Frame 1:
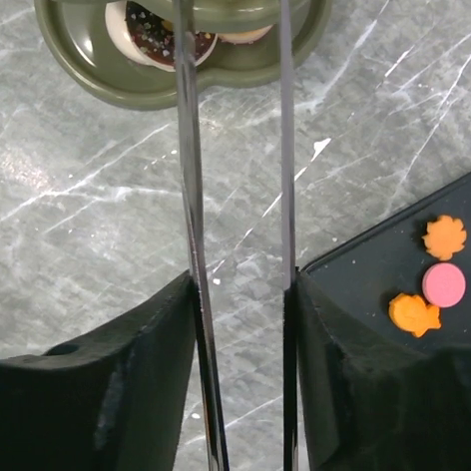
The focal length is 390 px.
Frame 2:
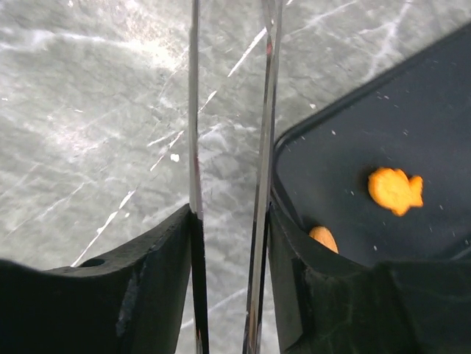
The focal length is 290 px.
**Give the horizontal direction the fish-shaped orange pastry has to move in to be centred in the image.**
left

